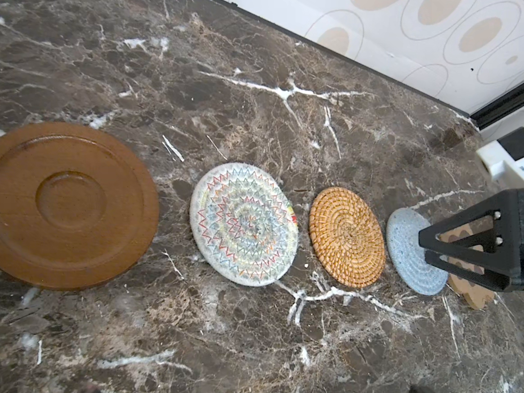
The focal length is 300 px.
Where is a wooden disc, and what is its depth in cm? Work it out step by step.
Location: (60, 194)
Edge pixels: (45, 287), (75, 125)
Size in pixels = sqrt((75 - 45)^2 + (287 - 125)^2) = 165 px
Real size: about 10.7 cm
Depth = focal length * real size / size in pixels = 300 * 10.7 / 165 = 19.5 cm
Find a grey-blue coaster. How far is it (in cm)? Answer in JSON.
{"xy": [423, 276], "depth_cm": 36.3}
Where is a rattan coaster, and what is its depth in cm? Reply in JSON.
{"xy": [345, 226], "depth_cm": 32.9}
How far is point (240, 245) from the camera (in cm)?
25.4
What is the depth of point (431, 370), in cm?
33.4
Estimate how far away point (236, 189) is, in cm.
27.0
